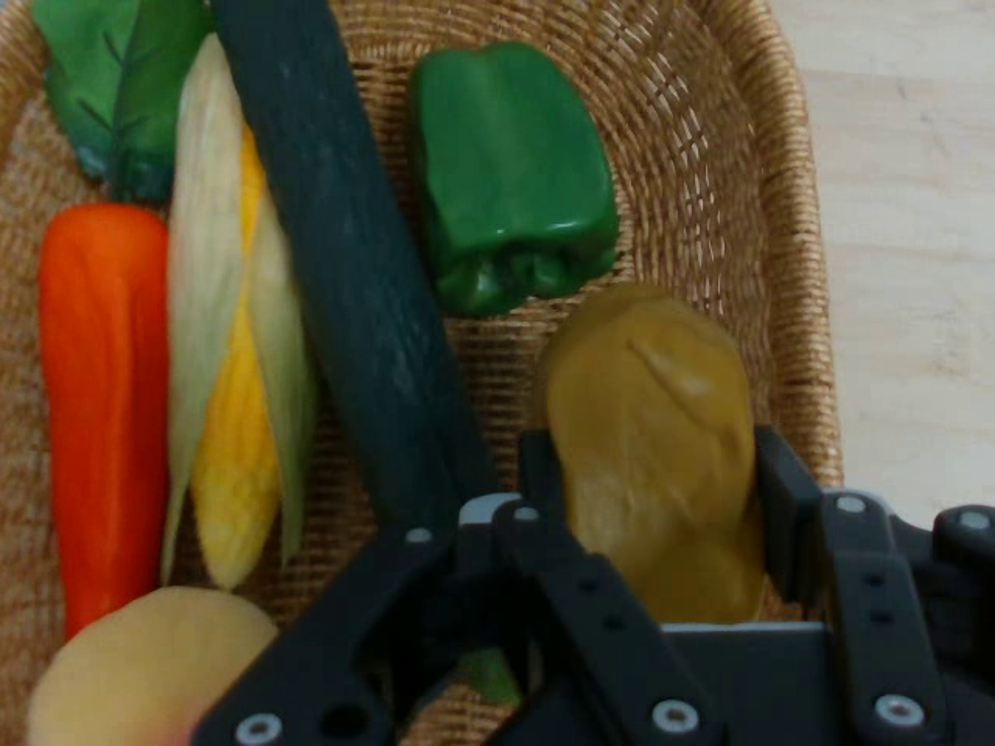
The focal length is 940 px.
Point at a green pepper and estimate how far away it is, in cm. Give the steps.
Position in the image: (506, 171)
Edge pixels: (491, 46), (533, 297)
Span in the image = √((533 − 491)² + (297 − 46)²) = 254 px
True span ≈ 8.2 cm
Depth = focal length × true span ÷ span in the image = 940 × 8.2 ÷ 254 = 30.3 cm
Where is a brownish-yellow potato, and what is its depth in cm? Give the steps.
Position in the image: (663, 449)
Edge pixels: (560, 463), (755, 446)
Span in the image = √((755 − 560)² + (463 − 446)²) = 196 px
True span ≈ 3.8 cm
Depth = focal length × true span ÷ span in the image = 940 × 3.8 ÷ 196 = 18.2 cm
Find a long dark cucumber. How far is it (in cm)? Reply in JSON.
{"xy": [352, 296], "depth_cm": 27.1}
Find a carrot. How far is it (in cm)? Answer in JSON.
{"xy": [103, 387], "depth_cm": 29.3}
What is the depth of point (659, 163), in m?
0.343
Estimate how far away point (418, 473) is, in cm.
25.9
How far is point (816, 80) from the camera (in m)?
0.370
